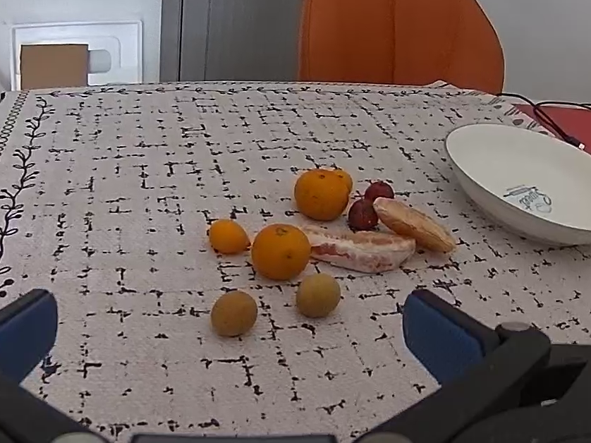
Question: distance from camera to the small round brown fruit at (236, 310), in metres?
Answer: 0.292

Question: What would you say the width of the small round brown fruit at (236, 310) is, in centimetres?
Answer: 2.6

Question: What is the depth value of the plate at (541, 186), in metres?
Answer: 0.476

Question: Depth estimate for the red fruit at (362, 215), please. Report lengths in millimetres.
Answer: 397

